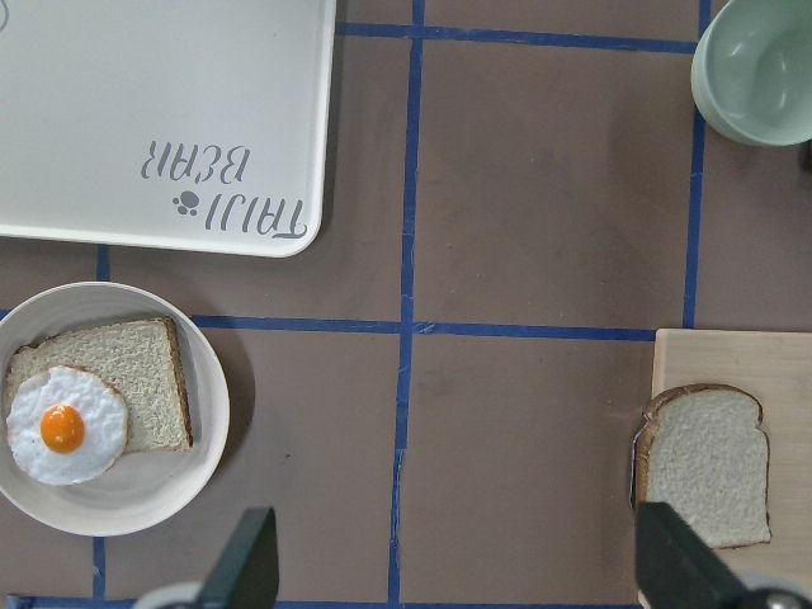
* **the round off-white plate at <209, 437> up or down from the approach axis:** Down
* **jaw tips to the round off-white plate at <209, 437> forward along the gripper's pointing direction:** 0.307 metres
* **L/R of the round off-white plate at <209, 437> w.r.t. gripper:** Left
